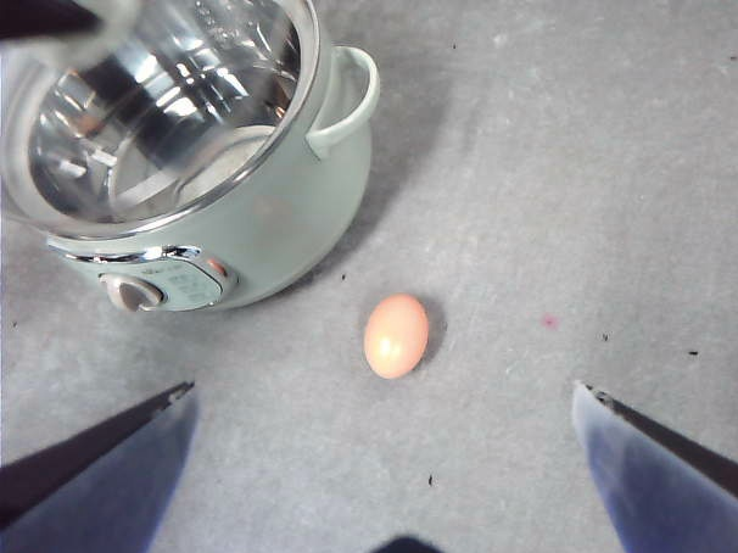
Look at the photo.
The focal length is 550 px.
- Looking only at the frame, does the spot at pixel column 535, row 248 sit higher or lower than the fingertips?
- Higher.
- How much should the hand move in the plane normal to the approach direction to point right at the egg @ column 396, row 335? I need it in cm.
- 0.1 cm left and 8.6 cm down.
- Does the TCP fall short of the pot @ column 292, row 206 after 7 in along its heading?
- Yes.
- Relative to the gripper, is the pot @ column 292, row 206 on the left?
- Yes.
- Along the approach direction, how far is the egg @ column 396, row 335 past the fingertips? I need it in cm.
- 21.0 cm.
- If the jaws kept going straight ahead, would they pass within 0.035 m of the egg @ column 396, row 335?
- No.
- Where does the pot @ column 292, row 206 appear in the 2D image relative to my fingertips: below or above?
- Above.
